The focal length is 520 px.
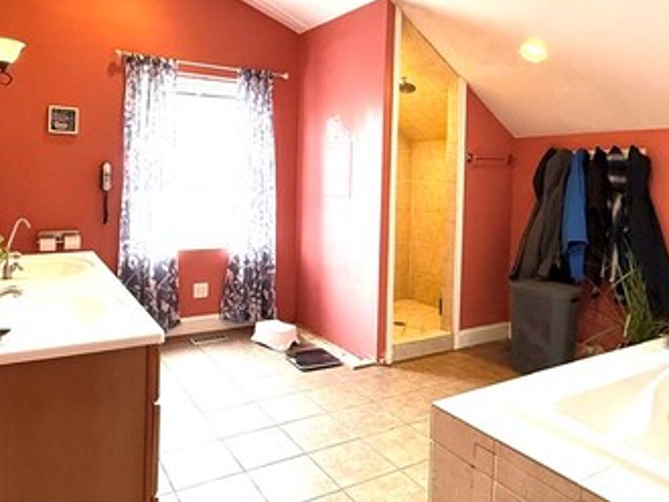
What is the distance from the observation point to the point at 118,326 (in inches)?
60.9

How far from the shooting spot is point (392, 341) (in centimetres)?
369

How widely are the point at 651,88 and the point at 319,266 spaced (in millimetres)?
2513

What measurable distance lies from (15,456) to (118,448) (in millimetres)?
247

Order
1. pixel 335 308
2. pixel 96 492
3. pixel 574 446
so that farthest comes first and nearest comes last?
pixel 335 308 → pixel 574 446 → pixel 96 492

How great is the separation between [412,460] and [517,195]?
233 centimetres

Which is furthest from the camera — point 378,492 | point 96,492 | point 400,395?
point 400,395

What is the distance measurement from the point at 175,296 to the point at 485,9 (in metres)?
2.88

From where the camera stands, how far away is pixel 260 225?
4120 mm

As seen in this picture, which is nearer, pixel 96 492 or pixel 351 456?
pixel 96 492

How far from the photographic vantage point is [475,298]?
408cm

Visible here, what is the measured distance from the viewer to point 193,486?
233 centimetres

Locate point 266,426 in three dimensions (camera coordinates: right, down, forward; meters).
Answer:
(-0.36, 0.89, 2.83)

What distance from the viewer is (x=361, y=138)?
11.6ft

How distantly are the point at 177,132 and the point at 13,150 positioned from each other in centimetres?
108

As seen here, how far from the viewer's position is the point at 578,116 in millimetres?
3382

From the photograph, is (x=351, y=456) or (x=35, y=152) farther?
(x=35, y=152)

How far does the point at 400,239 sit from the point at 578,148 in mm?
2079

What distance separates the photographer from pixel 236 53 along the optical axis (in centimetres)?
394

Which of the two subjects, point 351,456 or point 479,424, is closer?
point 479,424

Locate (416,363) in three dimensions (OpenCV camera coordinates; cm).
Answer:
(56, 75, 374)

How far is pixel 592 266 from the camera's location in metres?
3.56

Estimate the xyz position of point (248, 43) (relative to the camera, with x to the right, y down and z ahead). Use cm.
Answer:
(-69, -167, 398)
